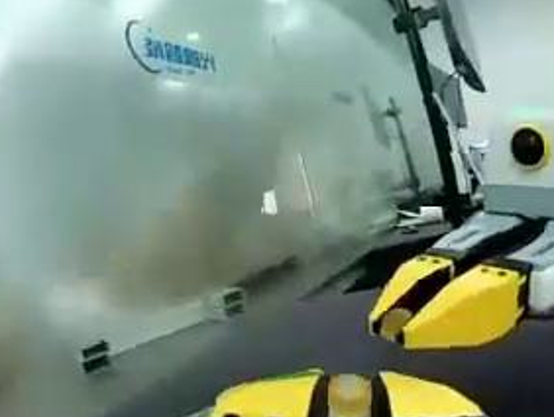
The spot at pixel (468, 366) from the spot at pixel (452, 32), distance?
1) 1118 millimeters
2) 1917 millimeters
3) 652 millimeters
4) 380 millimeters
3

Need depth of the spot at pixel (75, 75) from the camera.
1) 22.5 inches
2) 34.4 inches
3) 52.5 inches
1

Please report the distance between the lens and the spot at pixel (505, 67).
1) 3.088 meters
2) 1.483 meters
1

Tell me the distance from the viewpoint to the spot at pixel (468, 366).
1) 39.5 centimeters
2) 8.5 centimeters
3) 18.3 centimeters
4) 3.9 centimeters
1

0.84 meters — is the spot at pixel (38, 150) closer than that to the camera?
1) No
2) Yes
2

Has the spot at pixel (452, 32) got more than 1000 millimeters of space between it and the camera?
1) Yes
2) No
2

